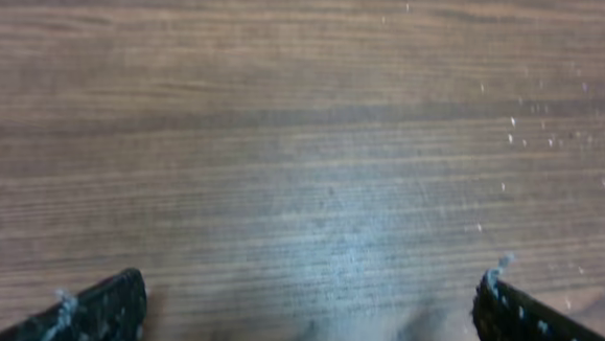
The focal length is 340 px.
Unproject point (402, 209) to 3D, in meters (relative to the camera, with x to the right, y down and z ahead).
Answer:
(0.042, 0.016, 0.140)

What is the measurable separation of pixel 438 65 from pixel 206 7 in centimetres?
12.8

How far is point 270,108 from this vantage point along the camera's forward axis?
159 millimetres

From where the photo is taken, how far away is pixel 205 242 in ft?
0.43

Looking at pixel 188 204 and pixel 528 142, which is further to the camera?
pixel 528 142

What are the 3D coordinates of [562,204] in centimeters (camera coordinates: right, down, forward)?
(11.5, 1.5, 14.5)

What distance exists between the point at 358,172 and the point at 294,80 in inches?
2.24

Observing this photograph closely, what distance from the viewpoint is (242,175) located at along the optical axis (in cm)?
14.4

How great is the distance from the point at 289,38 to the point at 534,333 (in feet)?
0.53

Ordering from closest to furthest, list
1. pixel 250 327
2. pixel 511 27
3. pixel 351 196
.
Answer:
1. pixel 250 327
2. pixel 351 196
3. pixel 511 27

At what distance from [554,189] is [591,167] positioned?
26 millimetres

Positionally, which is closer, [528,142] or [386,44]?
[528,142]

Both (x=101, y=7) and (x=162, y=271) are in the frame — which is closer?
(x=162, y=271)

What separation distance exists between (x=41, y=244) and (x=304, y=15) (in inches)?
6.32

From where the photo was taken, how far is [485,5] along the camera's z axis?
0.20 metres

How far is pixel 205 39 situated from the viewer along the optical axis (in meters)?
0.17

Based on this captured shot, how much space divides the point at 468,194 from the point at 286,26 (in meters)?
0.12

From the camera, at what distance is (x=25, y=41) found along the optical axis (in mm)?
169

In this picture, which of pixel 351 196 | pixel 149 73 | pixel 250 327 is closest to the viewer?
pixel 250 327

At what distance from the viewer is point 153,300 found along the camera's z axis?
0.12m

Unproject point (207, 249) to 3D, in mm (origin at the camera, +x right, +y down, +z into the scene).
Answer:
(-36, 30, 129)

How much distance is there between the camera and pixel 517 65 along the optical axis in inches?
7.07

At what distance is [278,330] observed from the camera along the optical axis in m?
0.12
